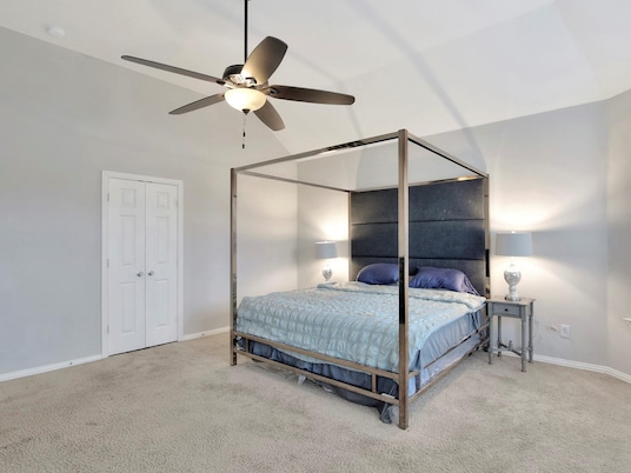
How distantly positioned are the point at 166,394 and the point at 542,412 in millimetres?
2990

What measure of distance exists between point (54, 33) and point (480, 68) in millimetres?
4205

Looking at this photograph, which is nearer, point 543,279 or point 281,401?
point 281,401

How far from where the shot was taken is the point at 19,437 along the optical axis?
241 cm

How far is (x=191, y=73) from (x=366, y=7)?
62.8 inches

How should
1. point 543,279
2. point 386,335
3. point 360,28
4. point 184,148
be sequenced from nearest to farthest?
point 386,335, point 360,28, point 543,279, point 184,148

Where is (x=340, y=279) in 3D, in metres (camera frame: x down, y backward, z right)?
(0.69, -5.58, 0.41)

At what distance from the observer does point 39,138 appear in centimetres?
361

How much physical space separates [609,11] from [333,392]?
12.0 feet

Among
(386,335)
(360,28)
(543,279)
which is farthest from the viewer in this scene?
(543,279)

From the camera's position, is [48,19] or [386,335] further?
[48,19]

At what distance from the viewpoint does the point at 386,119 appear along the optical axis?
458cm

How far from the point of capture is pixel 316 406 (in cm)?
274

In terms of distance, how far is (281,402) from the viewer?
9.21 ft

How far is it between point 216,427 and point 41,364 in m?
2.35

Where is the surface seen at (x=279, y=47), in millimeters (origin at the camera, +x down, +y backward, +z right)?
(-1112, -2048, -208)

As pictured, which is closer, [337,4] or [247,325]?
[337,4]

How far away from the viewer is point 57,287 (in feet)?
12.2

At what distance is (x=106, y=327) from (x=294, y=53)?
365cm

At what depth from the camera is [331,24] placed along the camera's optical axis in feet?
10.1

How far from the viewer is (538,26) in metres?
2.85

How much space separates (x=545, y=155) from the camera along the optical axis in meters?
3.65

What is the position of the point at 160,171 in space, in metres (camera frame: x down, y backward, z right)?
(-0.83, -4.49, -1.96)
